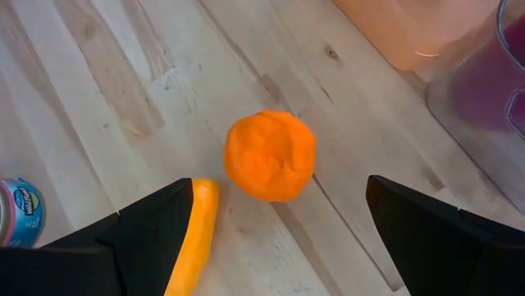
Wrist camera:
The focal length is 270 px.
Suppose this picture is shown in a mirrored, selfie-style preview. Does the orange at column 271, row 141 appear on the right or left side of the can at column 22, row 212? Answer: left
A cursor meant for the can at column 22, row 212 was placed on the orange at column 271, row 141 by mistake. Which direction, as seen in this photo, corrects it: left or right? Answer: left
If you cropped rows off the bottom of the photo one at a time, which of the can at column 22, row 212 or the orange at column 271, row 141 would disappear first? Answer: the can
